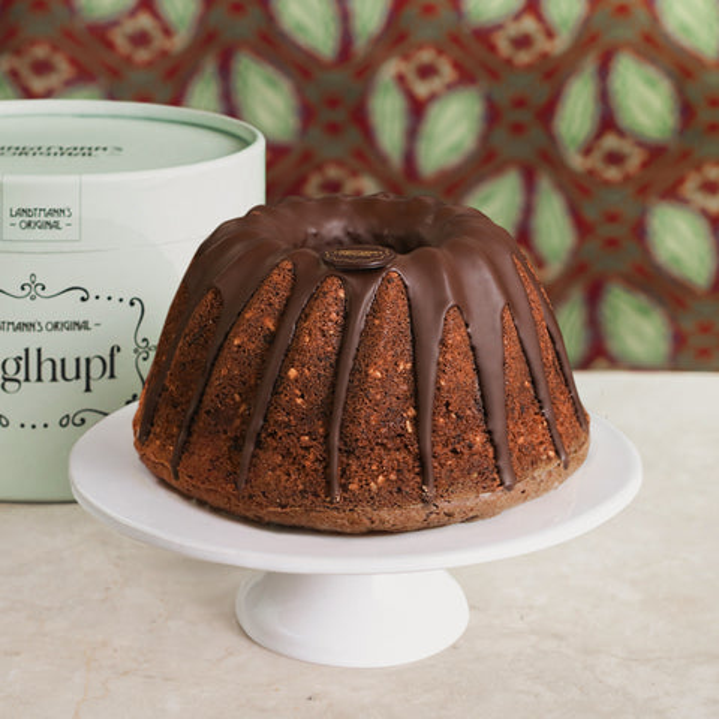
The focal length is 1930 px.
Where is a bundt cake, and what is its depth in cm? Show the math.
Location: (363, 369)
Edge pixels: (152, 369), (569, 373)
Span in pixels = √((569 − 152)² + (373 − 369)²) = 417 px
Real span ≈ 17.9 cm
Distance = focal length × real span / span in pixels = 1930 × 17.9 / 417 = 82.8 cm
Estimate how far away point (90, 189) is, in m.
0.942
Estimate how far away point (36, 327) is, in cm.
95.2
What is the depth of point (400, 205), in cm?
91.7
